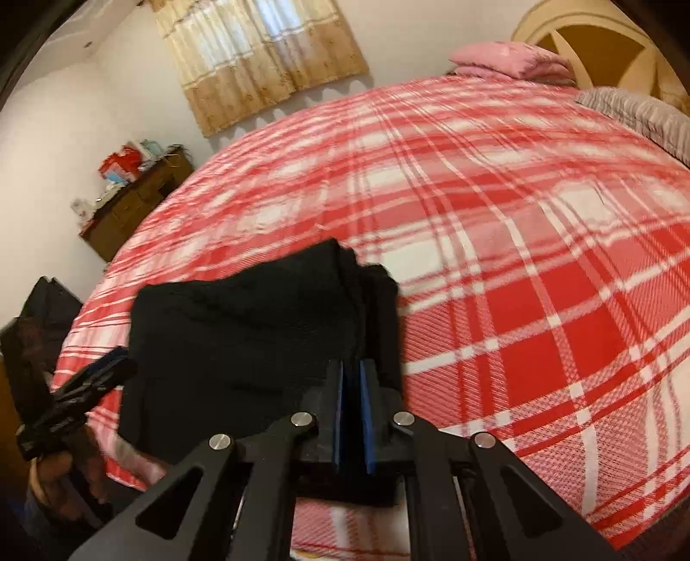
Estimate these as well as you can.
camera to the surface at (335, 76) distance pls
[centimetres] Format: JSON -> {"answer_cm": 152.0}
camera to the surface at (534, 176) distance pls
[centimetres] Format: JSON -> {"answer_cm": 19.9}
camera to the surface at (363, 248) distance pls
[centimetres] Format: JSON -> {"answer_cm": 21.0}
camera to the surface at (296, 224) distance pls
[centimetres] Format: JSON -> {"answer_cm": 28.3}
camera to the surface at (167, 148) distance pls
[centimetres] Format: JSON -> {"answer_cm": 179.9}
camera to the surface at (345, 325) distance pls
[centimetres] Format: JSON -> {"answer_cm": 15.1}
